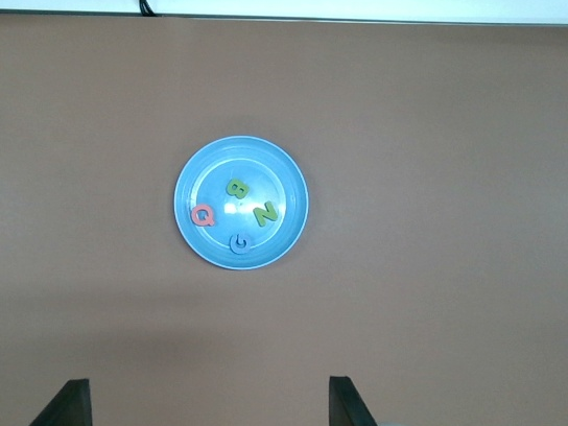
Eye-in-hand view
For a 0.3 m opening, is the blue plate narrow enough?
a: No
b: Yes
b
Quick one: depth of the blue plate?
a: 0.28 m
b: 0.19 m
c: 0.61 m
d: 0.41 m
c
